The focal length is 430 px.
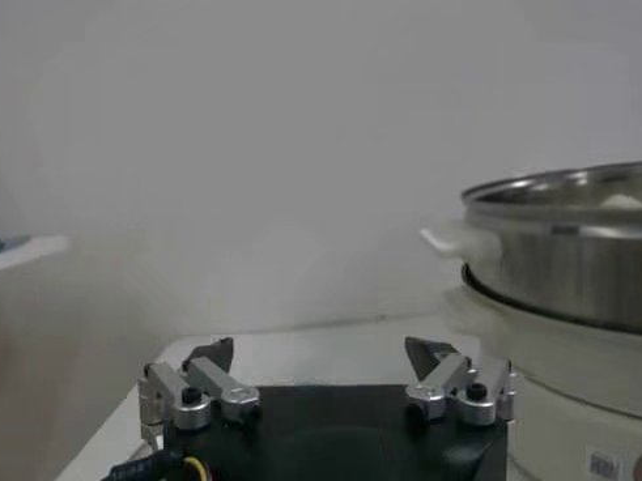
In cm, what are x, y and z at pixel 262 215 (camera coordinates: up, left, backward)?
(4.0, 9.3, -67.3)

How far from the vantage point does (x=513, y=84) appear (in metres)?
0.630

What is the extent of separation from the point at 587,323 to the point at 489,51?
1.596 feet

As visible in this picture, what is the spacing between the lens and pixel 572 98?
2.075 feet

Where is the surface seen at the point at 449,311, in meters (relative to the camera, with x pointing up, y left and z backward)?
(-0.058, -0.104, -0.356)

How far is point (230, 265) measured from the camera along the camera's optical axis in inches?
27.13

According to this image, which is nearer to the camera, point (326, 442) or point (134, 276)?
point (326, 442)

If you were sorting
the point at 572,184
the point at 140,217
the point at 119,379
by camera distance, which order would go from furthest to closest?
1. the point at 119,379
2. the point at 140,217
3. the point at 572,184

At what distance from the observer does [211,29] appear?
623 millimetres

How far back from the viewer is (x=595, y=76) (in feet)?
2.053

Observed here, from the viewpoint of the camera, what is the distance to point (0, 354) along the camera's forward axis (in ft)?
2.366

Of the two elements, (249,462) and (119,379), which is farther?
(119,379)

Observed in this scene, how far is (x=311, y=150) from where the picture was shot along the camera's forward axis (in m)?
0.654

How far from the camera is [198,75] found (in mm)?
635

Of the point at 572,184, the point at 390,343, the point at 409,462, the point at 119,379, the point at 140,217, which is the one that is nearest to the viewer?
the point at 409,462

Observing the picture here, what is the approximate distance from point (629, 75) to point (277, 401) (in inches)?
27.73

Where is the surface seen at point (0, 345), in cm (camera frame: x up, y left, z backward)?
(-18.5, 56.5, -71.8)

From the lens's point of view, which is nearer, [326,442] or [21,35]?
[326,442]

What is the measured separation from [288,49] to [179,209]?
0.294 m

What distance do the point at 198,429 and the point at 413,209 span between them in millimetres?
562

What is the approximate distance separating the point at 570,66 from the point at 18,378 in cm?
102.4

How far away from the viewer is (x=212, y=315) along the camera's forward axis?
705mm

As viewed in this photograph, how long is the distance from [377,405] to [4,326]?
2.622 feet
